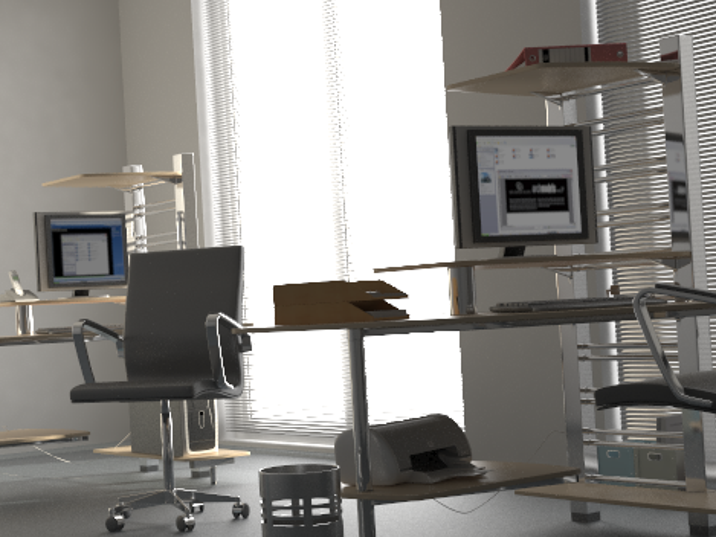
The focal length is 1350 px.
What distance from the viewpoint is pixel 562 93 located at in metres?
4.72

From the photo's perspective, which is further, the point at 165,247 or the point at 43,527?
the point at 165,247

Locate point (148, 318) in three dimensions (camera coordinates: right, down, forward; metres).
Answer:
(-0.83, 0.20, 5.32)

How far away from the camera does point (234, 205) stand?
776cm

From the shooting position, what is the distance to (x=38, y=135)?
8.05m

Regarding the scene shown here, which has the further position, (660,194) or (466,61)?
(466,61)

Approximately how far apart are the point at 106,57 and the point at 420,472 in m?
5.33

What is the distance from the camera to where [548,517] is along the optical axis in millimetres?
4815

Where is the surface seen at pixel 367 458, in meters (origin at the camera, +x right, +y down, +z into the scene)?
(0.02, 0.51, 3.61)

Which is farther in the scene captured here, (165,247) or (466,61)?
(165,247)

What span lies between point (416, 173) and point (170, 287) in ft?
5.55

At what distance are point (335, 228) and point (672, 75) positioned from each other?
3043 mm

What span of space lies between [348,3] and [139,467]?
8.63 ft

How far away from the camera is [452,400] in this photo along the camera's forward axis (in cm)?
661

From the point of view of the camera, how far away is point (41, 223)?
6264mm

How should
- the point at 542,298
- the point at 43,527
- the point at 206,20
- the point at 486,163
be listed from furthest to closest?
the point at 206,20
the point at 542,298
the point at 43,527
the point at 486,163

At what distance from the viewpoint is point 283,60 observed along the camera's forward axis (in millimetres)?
7534

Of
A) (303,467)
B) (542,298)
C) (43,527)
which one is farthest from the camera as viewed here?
(542,298)

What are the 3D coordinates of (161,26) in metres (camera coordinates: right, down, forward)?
(-1.19, -1.46, 8.12)

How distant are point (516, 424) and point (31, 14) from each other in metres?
4.01

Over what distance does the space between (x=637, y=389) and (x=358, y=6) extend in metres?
3.91

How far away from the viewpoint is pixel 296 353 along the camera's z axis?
288 inches

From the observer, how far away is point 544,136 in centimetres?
434
